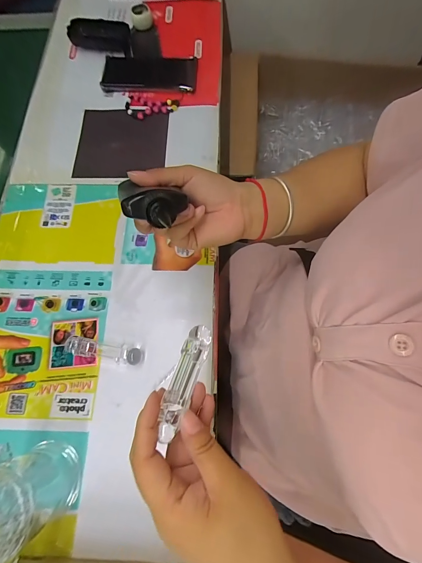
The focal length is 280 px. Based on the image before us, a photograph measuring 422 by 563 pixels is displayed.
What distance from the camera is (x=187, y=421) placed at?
201 mm

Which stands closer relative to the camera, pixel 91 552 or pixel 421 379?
pixel 421 379

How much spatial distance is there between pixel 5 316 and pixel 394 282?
1.467 ft

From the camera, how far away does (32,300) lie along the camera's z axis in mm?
382

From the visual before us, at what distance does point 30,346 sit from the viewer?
1.191ft

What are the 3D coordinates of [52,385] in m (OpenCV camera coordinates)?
(-0.198, 0.130, 0.347)

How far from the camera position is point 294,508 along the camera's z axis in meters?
0.39

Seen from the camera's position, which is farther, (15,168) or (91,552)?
(15,168)

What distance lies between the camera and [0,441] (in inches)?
12.81

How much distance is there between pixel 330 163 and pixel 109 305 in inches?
12.82

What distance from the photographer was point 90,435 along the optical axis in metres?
0.33

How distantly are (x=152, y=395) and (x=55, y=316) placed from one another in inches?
9.50

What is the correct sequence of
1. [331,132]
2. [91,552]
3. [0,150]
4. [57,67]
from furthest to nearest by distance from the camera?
1. [0,150]
2. [331,132]
3. [57,67]
4. [91,552]

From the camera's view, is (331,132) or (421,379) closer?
(421,379)

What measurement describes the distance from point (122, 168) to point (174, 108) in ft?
0.44

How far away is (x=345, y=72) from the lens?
694 mm

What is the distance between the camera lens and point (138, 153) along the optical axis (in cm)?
46.9

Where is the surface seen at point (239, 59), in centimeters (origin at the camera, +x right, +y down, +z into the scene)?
(6.0, -47.0, 58.9)

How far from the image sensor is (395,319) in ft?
0.65

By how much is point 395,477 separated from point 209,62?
62.6 cm

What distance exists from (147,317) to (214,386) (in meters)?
0.12

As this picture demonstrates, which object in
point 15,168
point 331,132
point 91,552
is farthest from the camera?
point 331,132

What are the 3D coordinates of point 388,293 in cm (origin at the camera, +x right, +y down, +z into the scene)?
(12.8, 0.9, 20.1)
